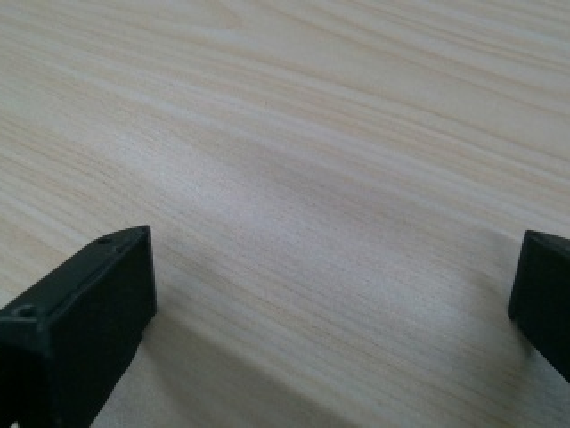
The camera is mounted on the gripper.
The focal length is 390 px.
Operator: How much distance separates the camera from the spot at pixel [255, 175]? Answer in a sentence.
Robot: I'd estimate 119 mm.
Operator: For this image, determine the depth of the spot at pixel [212, 271]. Answer in a sentence.
Robot: That's 106 mm.
Operator: The spot at pixel [385, 380] and the spot at pixel [569, 170]: which one is nearer to the camera? Answer in a sentence.
Robot: The nearer one is the spot at pixel [385, 380].
Operator: 200 mm — is the spot at pixel [362, 288] closer than that to the camera?
Robot: Yep
Operator: The spot at pixel [399, 403] is how far from the camera? Answer in a sentence.
Robot: The camera is 90 mm from the spot at pixel [399, 403].
Operator: How far does the spot at pixel [114, 31] lie from the point of view of this shot? Tell me briefly.
Robot: Roughly 151 mm from the viewpoint.
